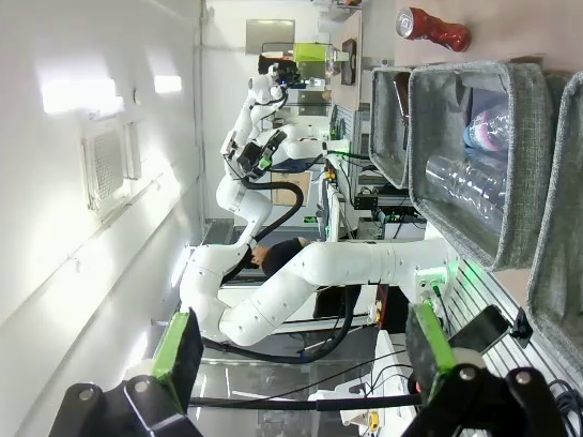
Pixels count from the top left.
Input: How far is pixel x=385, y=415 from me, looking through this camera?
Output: 1.07 meters
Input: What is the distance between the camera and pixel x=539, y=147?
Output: 0.32 meters
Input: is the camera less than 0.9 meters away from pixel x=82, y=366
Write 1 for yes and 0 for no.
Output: 0
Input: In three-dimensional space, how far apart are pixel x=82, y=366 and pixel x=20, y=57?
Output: 2.07 meters
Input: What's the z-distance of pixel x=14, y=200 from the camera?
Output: 1.76 meters
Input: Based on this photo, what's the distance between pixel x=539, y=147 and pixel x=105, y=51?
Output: 3.34 meters
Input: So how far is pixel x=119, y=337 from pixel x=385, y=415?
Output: 2.58 meters
